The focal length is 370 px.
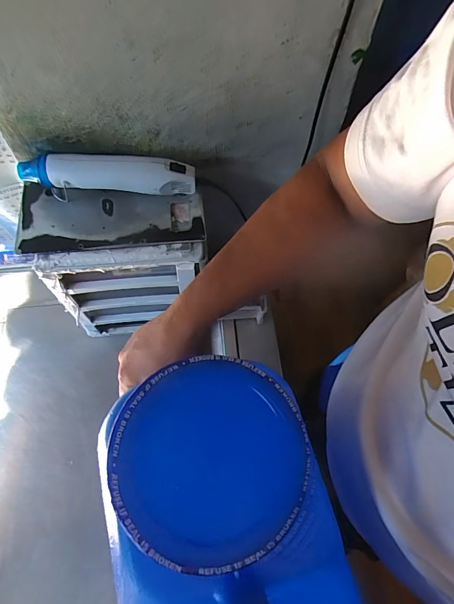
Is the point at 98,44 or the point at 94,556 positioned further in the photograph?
the point at 94,556

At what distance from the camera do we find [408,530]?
0.278 meters

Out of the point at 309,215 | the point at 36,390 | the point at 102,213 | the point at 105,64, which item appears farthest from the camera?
the point at 36,390

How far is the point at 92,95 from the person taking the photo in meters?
0.422

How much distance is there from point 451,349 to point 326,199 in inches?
6.76

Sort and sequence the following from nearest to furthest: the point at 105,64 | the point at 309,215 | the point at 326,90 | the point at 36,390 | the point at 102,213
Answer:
1. the point at 309,215
2. the point at 105,64
3. the point at 326,90
4. the point at 102,213
5. the point at 36,390

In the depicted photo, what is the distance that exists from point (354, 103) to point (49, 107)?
1.252 ft

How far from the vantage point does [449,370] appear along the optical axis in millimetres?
232

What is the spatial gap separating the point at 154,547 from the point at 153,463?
42 millimetres

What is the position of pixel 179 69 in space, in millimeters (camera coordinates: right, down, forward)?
(-52, -258, 405)

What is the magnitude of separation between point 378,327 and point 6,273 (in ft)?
2.417

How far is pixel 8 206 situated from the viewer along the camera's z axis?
617 millimetres

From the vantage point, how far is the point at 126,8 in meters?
0.352

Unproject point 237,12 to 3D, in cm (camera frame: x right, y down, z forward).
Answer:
(1.1, -28.5, 36.0)

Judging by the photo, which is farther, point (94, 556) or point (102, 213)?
point (94, 556)

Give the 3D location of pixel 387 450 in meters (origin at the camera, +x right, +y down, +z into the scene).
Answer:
(0.128, 0.119, 0.294)

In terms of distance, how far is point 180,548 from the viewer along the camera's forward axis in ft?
0.657

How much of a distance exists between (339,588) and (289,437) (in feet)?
0.388

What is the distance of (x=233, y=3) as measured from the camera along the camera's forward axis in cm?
35.1

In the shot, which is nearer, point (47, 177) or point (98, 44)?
point (98, 44)

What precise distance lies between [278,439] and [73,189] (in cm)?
43.4

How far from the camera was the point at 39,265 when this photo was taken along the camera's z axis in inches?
18.48

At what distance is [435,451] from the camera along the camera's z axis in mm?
264
